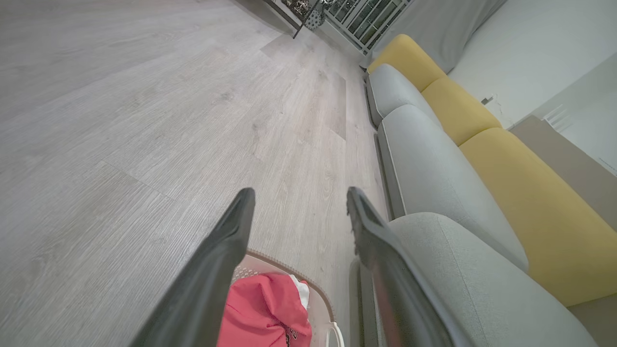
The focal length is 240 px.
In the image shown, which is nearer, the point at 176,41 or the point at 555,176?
the point at 176,41

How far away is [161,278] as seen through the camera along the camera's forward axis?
0.453 metres

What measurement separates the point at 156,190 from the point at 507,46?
11.633ft

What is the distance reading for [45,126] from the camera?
48.4cm

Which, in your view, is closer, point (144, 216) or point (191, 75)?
point (144, 216)

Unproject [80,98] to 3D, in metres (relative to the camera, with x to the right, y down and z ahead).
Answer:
(-0.571, -0.168, 0.574)

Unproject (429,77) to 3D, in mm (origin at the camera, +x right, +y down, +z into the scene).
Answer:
(1439, -1019, 2723)

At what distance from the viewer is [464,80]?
9.250 feet

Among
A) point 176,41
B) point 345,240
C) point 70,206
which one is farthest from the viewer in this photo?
point 176,41

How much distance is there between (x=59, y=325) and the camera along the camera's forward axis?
1.079 ft

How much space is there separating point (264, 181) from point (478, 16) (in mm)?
3851

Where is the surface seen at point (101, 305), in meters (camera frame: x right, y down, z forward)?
(-0.343, 0.236, 0.375)

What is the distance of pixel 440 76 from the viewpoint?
2712 mm

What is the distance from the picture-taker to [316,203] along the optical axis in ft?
2.937

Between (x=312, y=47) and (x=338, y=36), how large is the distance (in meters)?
1.401

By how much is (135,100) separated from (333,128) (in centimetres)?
101.5

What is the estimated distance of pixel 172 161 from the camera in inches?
24.76

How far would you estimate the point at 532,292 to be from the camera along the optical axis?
63.5 cm

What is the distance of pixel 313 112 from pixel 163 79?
81.3 centimetres

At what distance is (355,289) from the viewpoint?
29.23 inches

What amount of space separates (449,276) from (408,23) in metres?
3.658

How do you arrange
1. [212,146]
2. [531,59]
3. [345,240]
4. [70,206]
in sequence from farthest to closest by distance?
[531,59]
[345,240]
[212,146]
[70,206]

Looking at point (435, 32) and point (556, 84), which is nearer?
point (556, 84)
